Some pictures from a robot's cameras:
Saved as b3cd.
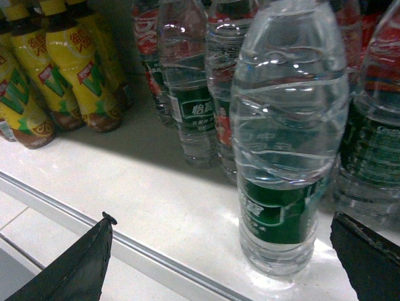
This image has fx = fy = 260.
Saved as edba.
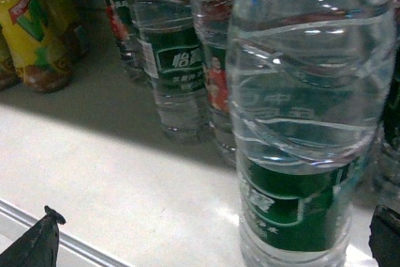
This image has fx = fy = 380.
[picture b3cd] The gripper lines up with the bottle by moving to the right.
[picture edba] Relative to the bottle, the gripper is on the left.
